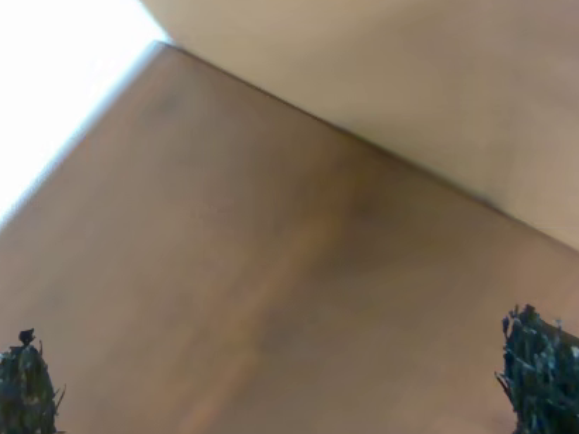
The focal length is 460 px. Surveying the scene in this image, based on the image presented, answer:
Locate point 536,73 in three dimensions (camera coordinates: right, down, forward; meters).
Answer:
(0.109, -0.064, 0.208)

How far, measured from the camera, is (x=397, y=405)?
0.962 ft

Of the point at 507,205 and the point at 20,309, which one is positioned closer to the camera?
the point at 507,205

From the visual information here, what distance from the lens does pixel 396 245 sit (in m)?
0.336

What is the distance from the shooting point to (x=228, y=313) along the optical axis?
363 millimetres

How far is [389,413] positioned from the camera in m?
0.293

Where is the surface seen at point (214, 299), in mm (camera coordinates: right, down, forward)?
(-61, 67, 372)

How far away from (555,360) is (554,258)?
0.248 meters

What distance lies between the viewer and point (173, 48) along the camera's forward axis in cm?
53.3

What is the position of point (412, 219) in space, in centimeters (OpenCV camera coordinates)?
(8.9, 0.1, 34.0)

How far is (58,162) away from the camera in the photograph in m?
0.521

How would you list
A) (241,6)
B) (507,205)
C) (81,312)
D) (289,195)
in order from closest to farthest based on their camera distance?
(507,205) → (241,6) → (289,195) → (81,312)

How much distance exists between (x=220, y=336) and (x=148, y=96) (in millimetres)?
298

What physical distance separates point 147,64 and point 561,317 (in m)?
0.487

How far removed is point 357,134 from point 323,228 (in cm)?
8.8

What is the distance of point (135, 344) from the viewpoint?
38.1cm

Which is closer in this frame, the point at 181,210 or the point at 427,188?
the point at 427,188

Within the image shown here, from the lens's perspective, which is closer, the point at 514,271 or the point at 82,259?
the point at 514,271

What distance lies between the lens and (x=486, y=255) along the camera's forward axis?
313mm

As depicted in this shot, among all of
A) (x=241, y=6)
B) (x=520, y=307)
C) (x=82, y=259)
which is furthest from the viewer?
(x=82, y=259)

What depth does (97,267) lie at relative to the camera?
0.432 meters

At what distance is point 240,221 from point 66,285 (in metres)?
0.191

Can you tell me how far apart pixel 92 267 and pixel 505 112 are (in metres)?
0.375
